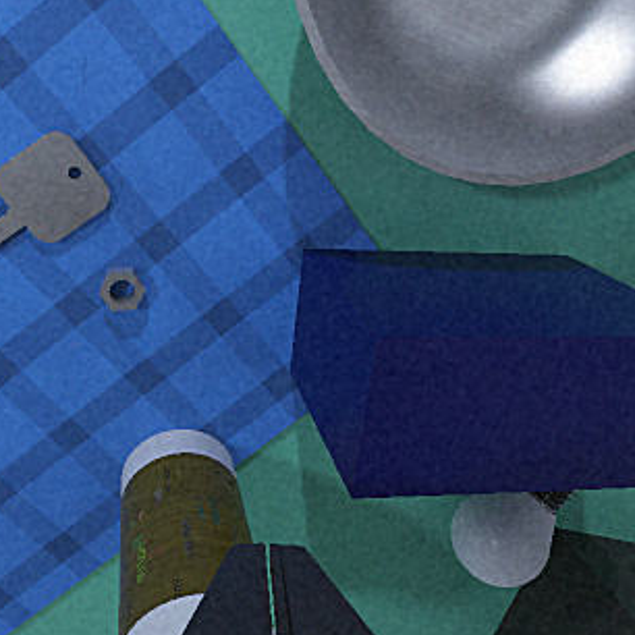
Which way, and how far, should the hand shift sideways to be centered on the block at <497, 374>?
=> 60 millimetres to the right, approximately.
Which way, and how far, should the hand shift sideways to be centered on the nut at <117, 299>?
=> 44 millimetres to the left, approximately.
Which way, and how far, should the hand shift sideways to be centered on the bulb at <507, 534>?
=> 96 millimetres to the right, approximately.
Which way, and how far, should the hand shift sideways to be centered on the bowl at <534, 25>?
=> 89 millimetres to the right, approximately.
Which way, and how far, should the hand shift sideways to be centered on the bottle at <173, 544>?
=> 24 millimetres to the left, approximately.
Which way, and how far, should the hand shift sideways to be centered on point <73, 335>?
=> 60 millimetres to the left, approximately.
